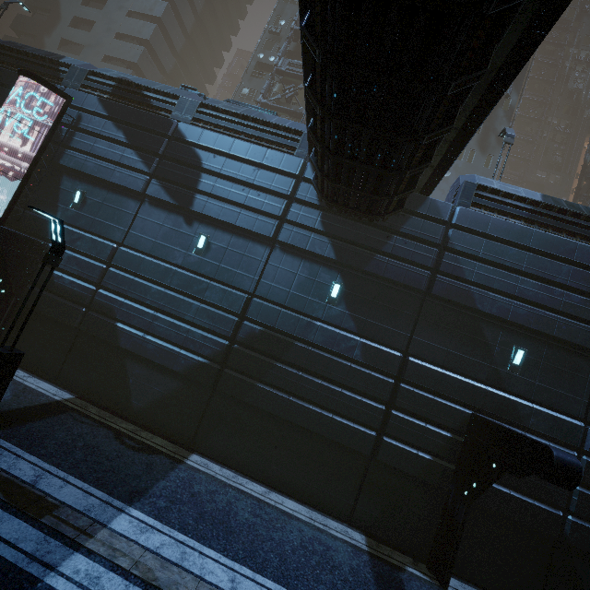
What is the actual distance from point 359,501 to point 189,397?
22.6 feet

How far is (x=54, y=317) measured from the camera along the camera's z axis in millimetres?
11703

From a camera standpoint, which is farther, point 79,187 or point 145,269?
point 79,187

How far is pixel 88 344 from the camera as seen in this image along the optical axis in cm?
1162

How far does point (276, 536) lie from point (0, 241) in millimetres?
13366

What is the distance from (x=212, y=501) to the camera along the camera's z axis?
8.30 meters

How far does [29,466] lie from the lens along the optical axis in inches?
275

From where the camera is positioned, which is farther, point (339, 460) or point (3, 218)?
point (3, 218)

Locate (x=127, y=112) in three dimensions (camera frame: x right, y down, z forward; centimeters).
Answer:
(-741, -810, 1306)

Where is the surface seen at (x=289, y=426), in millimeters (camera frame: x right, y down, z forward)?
(-180, 4655, 10453)

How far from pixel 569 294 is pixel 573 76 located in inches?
2807

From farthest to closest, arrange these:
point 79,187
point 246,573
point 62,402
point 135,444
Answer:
point 79,187
point 62,402
point 135,444
point 246,573

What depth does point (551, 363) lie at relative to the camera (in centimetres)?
1007

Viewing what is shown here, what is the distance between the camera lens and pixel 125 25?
105ft

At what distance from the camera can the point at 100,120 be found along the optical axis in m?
13.1

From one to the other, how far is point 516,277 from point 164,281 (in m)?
13.0

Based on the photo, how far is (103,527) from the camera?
614cm

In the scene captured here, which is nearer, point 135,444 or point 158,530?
point 158,530

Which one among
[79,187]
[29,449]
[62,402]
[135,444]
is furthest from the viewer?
[79,187]

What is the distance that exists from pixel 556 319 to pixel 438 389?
4714 mm

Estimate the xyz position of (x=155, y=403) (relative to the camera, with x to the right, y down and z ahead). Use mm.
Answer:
(-5208, 4039, 11000)

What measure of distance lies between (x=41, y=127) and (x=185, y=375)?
13195mm

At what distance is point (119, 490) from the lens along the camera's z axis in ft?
24.1
